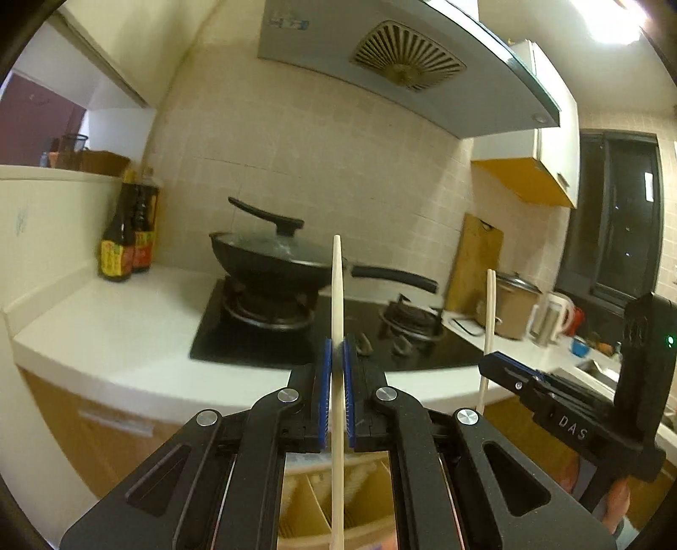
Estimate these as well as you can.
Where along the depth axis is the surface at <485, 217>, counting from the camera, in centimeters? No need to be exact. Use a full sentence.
In camera coordinates, the surface at <485, 217> has a depth of 109 cm.

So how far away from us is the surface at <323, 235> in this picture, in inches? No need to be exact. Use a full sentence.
From the lens, the surface at <323, 235> is about 34 in away.

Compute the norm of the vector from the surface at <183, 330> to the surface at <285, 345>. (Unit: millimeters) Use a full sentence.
As the crow flies, the surface at <183, 330> to the surface at <285, 345> is 193 mm.

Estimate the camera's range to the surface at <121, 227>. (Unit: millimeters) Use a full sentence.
The z-distance from the camera to the surface at <121, 227> is 453 mm.

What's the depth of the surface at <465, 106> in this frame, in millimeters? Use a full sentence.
The camera is separated from the surface at <465, 106> by 680 mm.

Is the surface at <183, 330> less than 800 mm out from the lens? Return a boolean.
True

